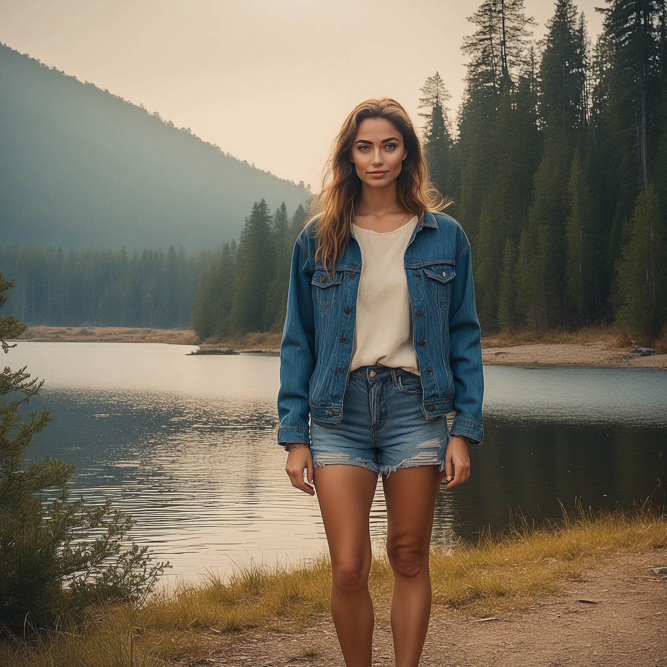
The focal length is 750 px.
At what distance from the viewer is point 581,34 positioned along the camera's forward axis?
53376mm

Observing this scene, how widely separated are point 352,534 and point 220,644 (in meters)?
1.91

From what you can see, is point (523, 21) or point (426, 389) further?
point (523, 21)

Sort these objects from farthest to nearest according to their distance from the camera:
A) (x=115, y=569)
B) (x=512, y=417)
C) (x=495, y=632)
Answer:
(x=512, y=417) > (x=115, y=569) > (x=495, y=632)

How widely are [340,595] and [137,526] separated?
8.10 m

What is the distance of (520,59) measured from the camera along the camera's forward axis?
54.0m

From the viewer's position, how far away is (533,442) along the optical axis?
16.2 meters

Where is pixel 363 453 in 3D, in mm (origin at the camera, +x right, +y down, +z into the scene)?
(106, 431, 2682)

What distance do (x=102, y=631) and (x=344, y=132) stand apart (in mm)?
3101

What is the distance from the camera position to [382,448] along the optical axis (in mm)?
2715

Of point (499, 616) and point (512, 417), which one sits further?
point (512, 417)

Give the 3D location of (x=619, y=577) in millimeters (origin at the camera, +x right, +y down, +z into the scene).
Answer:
(2022, 1728, 5296)

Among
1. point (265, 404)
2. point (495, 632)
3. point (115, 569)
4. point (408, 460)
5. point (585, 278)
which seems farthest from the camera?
point (585, 278)

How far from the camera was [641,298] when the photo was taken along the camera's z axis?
36.2m

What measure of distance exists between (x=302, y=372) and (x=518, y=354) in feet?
132

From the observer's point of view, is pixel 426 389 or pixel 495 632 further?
pixel 495 632

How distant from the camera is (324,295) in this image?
2788 mm

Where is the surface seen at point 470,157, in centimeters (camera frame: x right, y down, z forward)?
(1056, -1355, 5880)

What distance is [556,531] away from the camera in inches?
308

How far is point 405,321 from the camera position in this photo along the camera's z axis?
2.73m

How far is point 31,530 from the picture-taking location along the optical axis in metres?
4.49

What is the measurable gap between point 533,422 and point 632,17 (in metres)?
36.2

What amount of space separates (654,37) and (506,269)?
52.4ft
